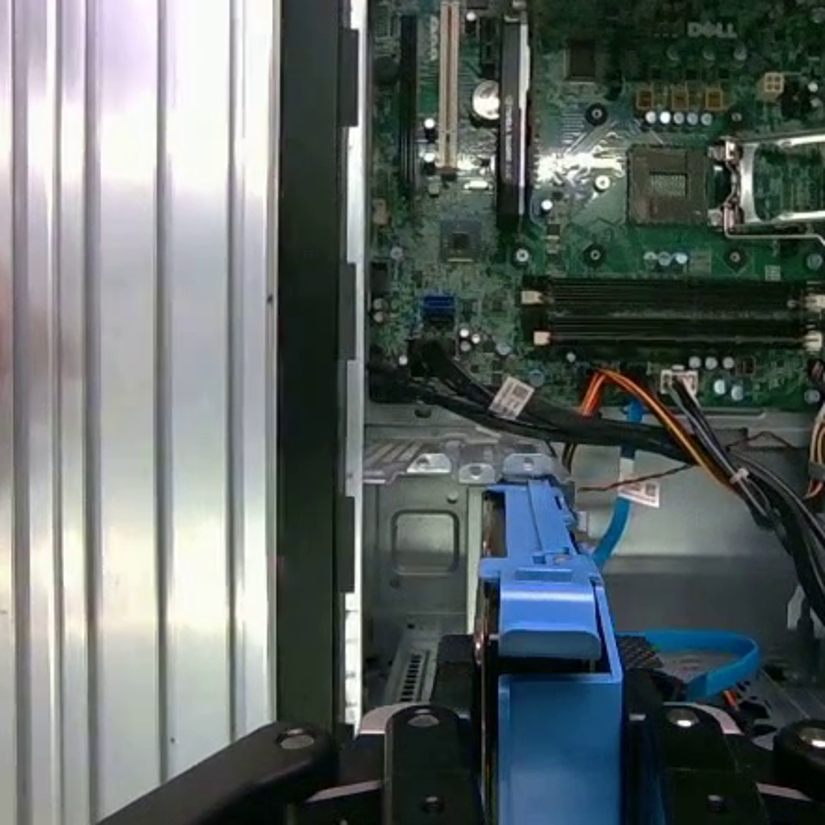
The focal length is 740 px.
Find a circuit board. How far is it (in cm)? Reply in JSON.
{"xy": [672, 60], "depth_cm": 39.4}
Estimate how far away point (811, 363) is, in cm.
39.6
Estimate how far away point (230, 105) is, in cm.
41.0
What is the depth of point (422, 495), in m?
0.407
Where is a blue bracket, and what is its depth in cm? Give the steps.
Location: (560, 713)
Edge pixels: (499, 657), (614, 649)
Span in the image = √((614 - 499)² + (657 - 649)²) = 115 px
Actual span ≈ 2.1 cm
Depth = focal length × actual span / span in the image = 740 × 2.1 / 115 = 13.5 cm
